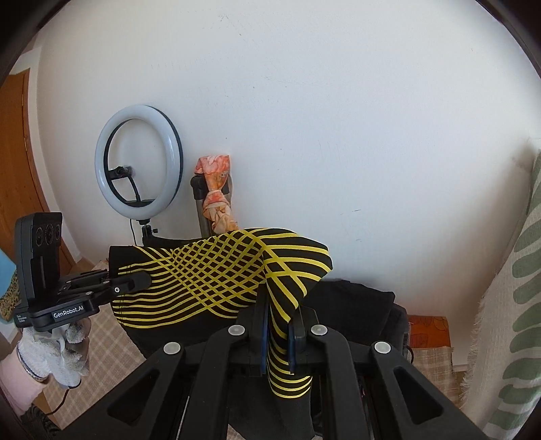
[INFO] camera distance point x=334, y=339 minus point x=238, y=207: -32 centimeters.
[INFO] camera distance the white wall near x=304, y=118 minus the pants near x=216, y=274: 10 centimeters.
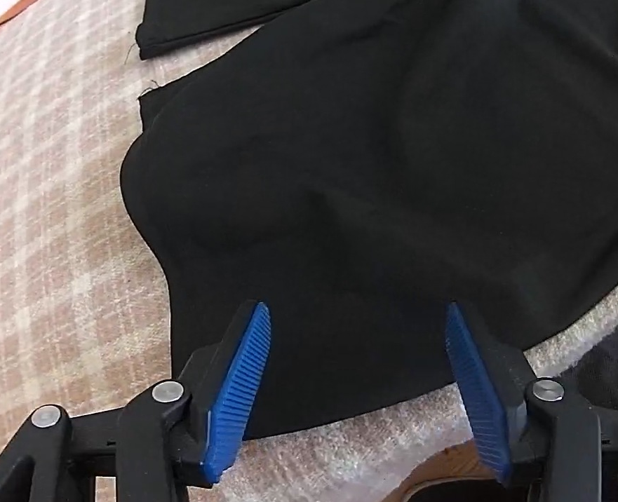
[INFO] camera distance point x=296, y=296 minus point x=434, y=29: -3 centimeters.
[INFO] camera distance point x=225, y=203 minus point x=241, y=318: 5 centimeters.
